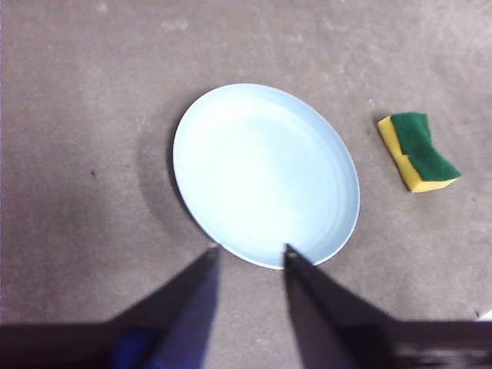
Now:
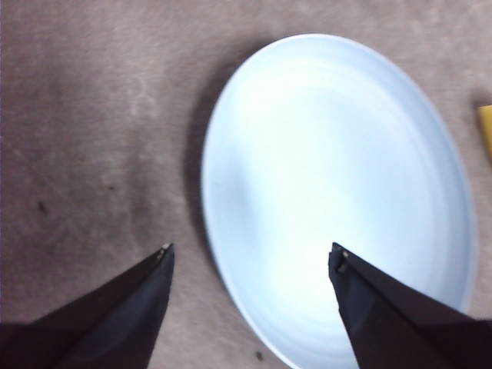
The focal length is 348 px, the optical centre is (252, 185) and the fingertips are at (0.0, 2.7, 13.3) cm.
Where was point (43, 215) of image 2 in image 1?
[93, 177]
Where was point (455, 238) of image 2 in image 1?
[350, 201]
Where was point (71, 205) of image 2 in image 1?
[107, 173]
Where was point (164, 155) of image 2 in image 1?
[155, 151]
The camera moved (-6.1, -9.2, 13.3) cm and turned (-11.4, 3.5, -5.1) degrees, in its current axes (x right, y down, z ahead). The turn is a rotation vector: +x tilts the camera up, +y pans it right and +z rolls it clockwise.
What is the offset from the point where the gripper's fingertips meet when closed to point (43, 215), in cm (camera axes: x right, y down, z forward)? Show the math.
In image 1: (93, 177)
Lens distortion: small
Without the rotation = (93, 177) rotated by (11.4, -3.5, 5.1) degrees = (66, 89)
Disparity in y = 89 − 215 = -126 px
Pixels from centre = 89 − 185 = -96 px
Depth = (focal length × move down − pixels from centre × move ahead) / disparity = (348 × (-9.2) − (-96) × 13.3) / (-126) = (-3201.6 − (-1276.8)) / (-126) = -1924.8 / (-126) = 15.3 cm
Right of the camera = (x − centre x) × depth / focal length = (43 − 252) × 15.3 / 348 = -9.2 cm
Down from the camera = (y − centre y) × depth / focal length = (215 − 185) × 15.3 / 348 = 1.3 cm
Offset = (right, down, depth) − fingertips = (-9.2, 1.3, 15.3) − (0.0, 2.7, 13.3) = (-9.2, -1.4, 2.0) cm
Between the fingers? no
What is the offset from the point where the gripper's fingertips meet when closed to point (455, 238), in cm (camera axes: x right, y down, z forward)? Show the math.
In image 1: (350, 201)
Lens distortion: small
Without the rotation = (350, 201) rotated by (11.4, -3.5, 5.1) degrees = (329, 139)
Disparity in x = 329 − 455 = -126 px
Pixels from centre = 329 − 252 = 77 px
Depth = (focal length × move right − pixels from centre × move ahead) / disparity = (348 × (-6.1) − 77 × 13.3) / (-126) = (-2122.8 − 1024.1) / (-126) = -3146.9 / (-126) = 25.0 cm
Right of the camera = (x − centre x) × depth / focal length = (455 − 252) × 25.0 / 348 = 14.6 cm
Down from the camera = (y − centre y) × depth / focal length = (238 − 185) × 25.0 / 348 = 3.8 cm
Offset = (right, down, depth) − fingertips = (14.6, 3.8, 25.0) − (0.0, 2.7, 13.3) = (14.6, 1.1, 11.7) cm
Between the fingers? no
